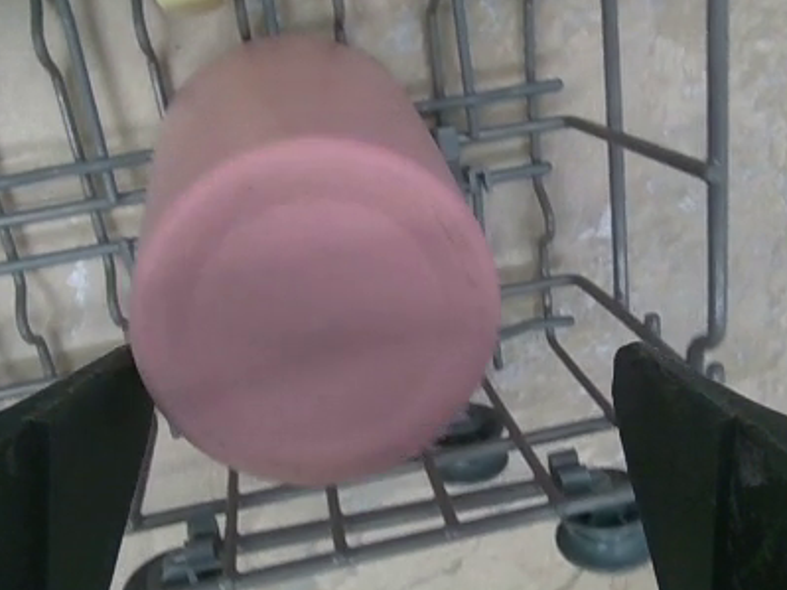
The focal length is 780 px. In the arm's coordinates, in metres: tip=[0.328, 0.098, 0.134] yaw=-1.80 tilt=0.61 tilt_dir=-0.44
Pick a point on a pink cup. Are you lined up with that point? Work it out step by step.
Pink cup: pixel (316, 312)
Where the gripper would land, going straight down: (382, 361)
Offset right in the image ≈ -0.013 m
Offset up in the image ≈ 0.017 m
Image right, in the arm's axes = (cos(yaw), sin(yaw)) = (cos(-1.80), sin(-1.80)) = (-0.227, -0.974)
Image up, in the arm's axes = (-sin(yaw), cos(yaw)) = (0.974, -0.227)
Move = offset right × image right + offset up × image up = -0.013 × (-0.227, -0.974) + 0.017 × (0.974, -0.227) = (0.020, 0.009) m
New position = tip + move = (0.328, 0.098) + (0.020, 0.009) = (0.348, 0.107) m
Distance to move = √(0.020² + 0.009²) = 0.022 m
Lined up (within 0.02 m)? 0.022 ≥ 0.02, so no
